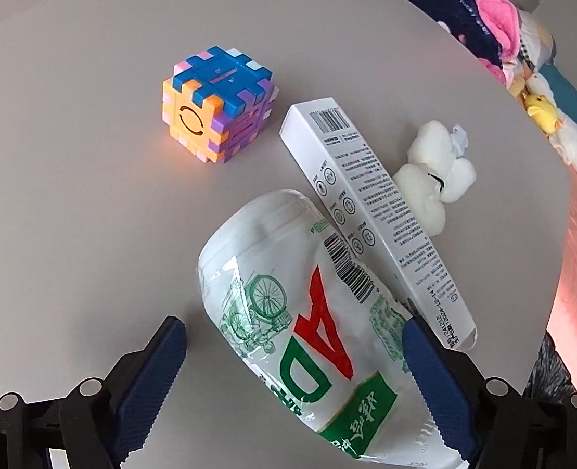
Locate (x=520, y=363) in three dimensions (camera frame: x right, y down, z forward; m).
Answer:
(0.158, 0.087, 0.164)

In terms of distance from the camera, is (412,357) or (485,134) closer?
(412,357)

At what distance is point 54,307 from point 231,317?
78mm

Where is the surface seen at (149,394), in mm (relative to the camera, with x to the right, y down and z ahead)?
(-40, 45, 76)

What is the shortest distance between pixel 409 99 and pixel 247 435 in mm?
253

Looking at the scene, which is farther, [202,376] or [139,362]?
[202,376]

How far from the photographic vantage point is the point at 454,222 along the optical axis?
18.9 centimetres

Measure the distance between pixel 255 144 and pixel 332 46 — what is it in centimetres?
14.0

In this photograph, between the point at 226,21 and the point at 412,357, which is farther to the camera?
the point at 226,21

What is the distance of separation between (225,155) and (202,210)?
2.9 centimetres

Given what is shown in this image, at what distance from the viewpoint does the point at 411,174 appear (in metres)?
0.148

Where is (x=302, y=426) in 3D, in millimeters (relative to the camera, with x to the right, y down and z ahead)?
(5, 79, 115)

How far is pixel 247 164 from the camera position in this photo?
15.7cm

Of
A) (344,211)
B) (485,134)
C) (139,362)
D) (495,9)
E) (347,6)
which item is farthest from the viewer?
(495,9)

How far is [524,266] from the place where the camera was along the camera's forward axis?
201 mm

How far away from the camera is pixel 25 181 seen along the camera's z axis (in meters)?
0.116

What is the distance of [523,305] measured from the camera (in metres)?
0.184

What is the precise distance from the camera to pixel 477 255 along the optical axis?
0.185m

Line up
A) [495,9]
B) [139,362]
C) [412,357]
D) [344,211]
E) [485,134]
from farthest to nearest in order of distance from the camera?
[495,9] → [485,134] → [344,211] → [412,357] → [139,362]

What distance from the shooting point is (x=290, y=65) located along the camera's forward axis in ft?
0.665

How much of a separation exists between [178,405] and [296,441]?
50 millimetres

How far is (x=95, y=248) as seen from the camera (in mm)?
118

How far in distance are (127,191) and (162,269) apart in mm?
41
